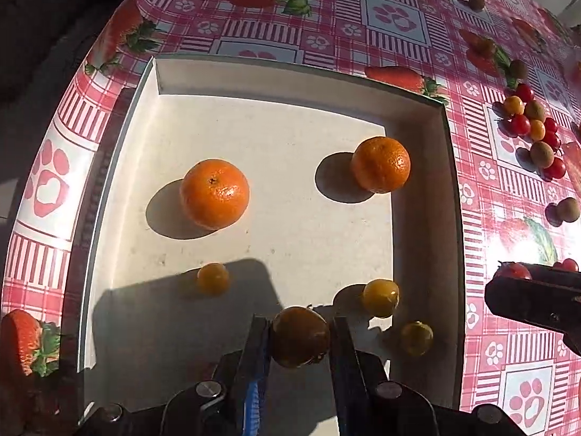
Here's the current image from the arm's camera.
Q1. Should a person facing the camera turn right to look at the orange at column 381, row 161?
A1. No

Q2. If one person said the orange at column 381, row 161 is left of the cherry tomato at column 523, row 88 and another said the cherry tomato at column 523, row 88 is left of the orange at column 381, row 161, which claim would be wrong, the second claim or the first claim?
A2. The second claim

